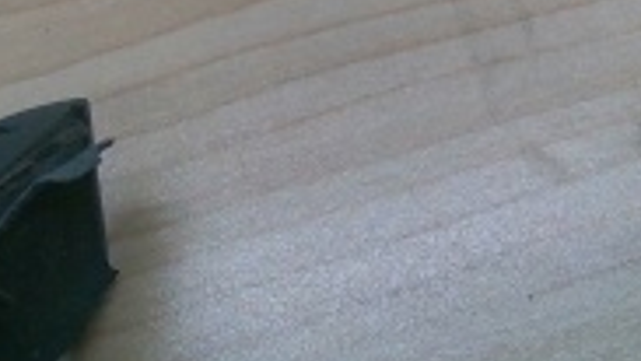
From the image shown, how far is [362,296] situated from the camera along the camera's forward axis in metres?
0.11

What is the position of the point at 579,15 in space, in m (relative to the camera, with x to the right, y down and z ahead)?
(0.041, -0.026, 0.117)

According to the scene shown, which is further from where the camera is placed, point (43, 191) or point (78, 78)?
point (78, 78)

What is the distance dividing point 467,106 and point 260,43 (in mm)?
33

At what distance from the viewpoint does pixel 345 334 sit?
0.10m

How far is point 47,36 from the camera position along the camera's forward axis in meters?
0.12

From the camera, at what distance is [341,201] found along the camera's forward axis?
11.0 centimetres

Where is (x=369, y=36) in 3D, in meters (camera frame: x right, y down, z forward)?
(0.008, -0.023, 0.117)

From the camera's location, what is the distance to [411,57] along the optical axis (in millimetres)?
116

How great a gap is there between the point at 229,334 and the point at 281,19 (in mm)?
48

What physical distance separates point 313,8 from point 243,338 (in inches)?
2.00

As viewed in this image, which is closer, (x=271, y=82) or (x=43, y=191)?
(x=43, y=191)

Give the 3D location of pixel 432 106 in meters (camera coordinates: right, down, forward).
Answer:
(0.017, -0.011, 0.114)

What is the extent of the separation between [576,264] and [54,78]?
0.266ft

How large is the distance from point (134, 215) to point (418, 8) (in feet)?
0.17

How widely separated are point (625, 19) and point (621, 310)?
4.5 cm

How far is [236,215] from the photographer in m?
0.11

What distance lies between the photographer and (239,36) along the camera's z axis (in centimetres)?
11.8

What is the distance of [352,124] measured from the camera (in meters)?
0.11

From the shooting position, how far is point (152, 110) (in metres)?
0.12
